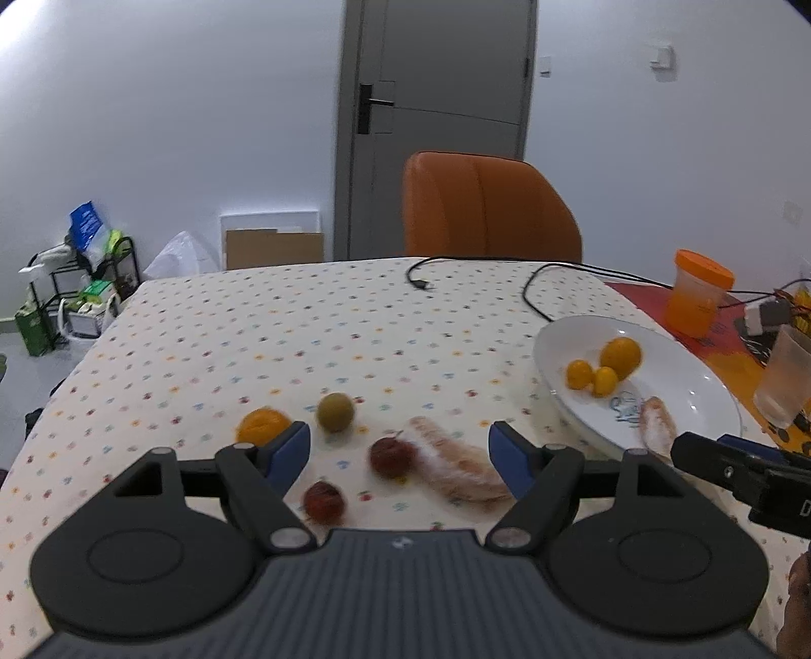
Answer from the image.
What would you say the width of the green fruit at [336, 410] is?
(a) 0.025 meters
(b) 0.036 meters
a
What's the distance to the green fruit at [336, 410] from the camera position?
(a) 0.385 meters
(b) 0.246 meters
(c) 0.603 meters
b
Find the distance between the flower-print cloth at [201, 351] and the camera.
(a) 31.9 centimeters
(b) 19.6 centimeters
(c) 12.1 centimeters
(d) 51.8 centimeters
a
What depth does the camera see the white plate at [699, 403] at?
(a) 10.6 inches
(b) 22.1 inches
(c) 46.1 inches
a
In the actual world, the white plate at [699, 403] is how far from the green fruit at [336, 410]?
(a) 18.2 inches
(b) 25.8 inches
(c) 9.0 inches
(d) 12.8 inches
d
